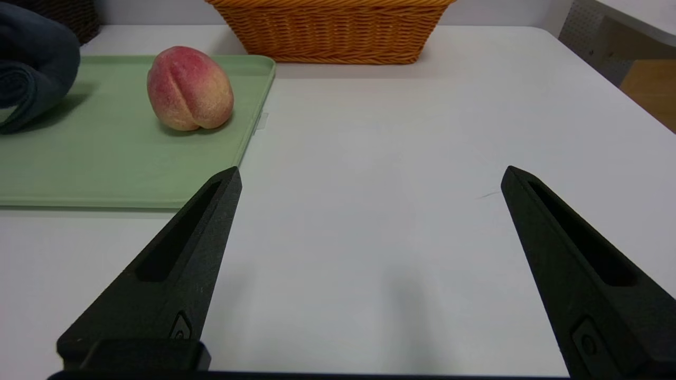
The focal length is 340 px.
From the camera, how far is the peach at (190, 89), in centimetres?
approximately 29 cm
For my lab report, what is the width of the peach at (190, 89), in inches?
approximately 3 in
